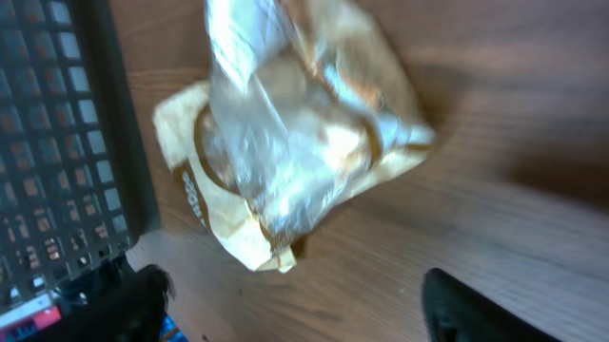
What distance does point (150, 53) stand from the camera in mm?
314

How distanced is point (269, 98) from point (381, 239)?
9.3 centimetres

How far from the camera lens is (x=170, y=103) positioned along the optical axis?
0.714ft

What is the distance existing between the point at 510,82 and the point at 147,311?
0.434 ft

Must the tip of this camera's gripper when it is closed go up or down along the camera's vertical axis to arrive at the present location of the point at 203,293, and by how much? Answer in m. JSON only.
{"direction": "down", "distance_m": 0.119}

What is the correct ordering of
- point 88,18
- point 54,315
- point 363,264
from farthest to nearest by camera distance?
point 54,315 → point 88,18 → point 363,264

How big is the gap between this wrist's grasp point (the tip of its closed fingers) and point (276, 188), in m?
0.048

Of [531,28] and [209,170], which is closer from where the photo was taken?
[531,28]

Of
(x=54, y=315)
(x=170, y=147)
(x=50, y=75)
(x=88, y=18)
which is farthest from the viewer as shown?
(x=54, y=315)

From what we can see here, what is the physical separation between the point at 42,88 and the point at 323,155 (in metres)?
0.358

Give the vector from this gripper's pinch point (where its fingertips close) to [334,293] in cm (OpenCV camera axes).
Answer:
(2.1, 4.5, 10.5)

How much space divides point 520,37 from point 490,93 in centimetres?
1.9

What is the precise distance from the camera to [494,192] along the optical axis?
0.117m

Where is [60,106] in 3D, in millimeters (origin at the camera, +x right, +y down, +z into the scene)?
(-265, -69, 336)

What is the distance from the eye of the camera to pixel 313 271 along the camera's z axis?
21.0cm

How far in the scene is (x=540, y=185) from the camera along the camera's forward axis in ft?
0.347

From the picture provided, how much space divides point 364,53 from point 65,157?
36.4cm

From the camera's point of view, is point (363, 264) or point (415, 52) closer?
point (415, 52)

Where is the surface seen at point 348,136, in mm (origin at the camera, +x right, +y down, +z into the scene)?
(18, -13, 116)

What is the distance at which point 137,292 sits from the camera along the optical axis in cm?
7.4

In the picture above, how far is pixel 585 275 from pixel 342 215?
104 mm

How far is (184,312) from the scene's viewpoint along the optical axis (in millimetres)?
466

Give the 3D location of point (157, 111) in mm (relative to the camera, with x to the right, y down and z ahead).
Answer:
(-104, -42, 221)

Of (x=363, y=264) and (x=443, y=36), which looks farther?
(x=363, y=264)

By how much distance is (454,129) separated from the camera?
12.2 centimetres

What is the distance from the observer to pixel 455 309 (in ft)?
0.247

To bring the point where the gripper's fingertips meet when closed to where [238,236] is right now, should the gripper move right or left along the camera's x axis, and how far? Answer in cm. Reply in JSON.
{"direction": "left", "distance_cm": 3.4}
